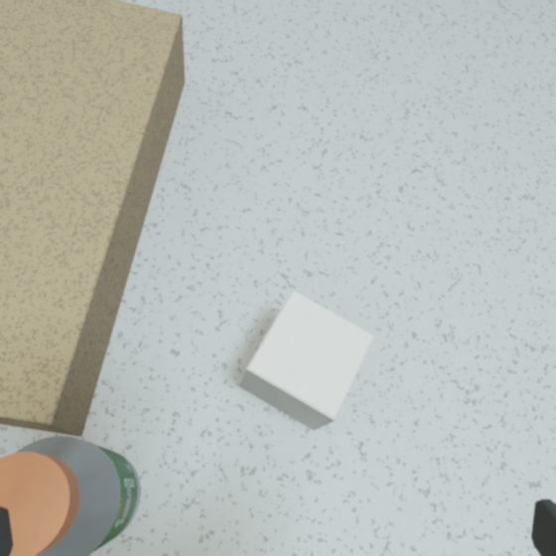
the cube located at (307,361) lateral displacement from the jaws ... 0.7 inches to the right
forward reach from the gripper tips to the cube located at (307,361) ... 5.6 inches
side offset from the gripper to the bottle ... 2.4 inches to the left
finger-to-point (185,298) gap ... 8.4 inches
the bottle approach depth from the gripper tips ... 1.8 inches
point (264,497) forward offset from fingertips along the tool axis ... 5.7 inches
